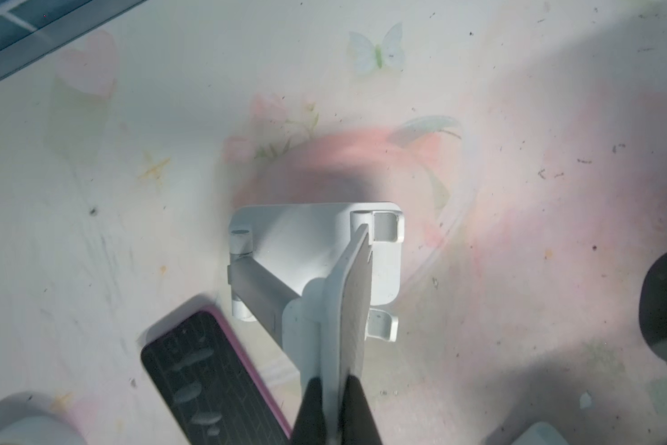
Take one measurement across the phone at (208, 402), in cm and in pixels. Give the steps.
True size ≈ 7.4 cm
Edges: (177, 422), (258, 373)
Size in pixels = √((258 - 177)² + (422 - 373)²) = 95 px
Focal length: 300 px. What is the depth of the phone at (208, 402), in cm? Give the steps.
Depth = focal length × true size / size in pixels = 300 × 7.4 / 95 = 23.4 cm
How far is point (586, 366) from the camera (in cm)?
22.5
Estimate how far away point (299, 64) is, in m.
0.237
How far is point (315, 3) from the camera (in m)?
0.235
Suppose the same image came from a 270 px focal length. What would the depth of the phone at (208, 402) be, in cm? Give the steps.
Depth = focal length × true size / size in pixels = 270 × 7.4 / 95 = 21.0 cm
